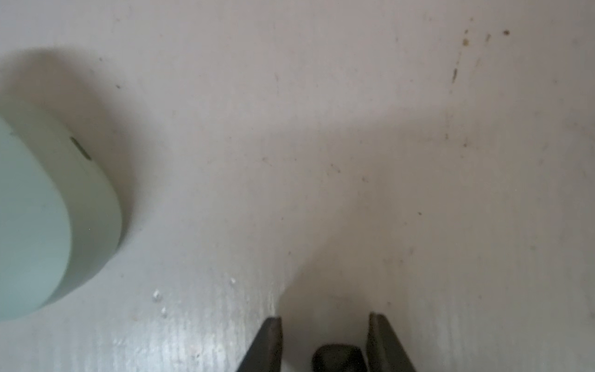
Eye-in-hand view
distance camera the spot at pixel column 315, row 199 9.8 cm
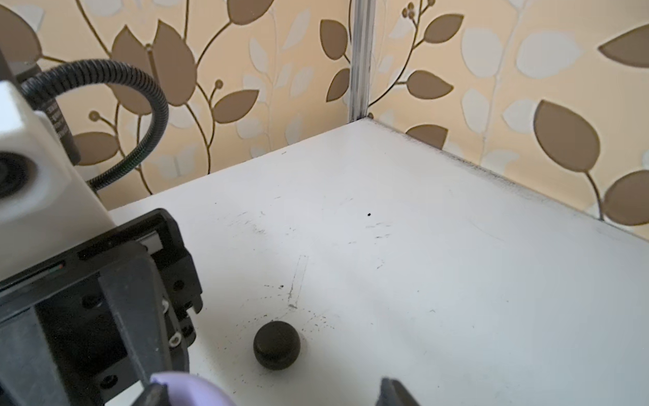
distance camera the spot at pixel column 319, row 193 60.6 cm
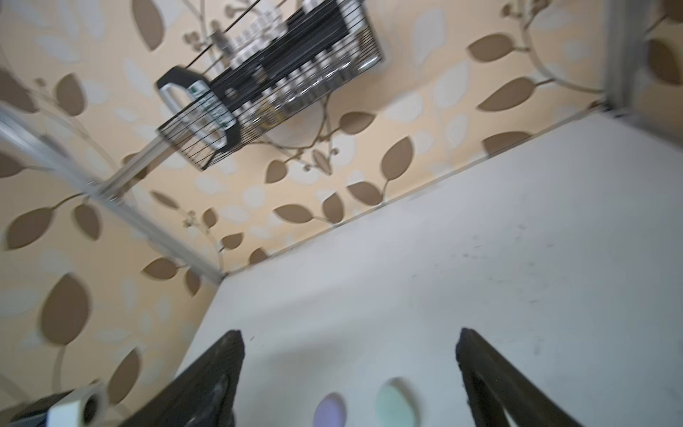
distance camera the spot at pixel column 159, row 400 6.0 cm
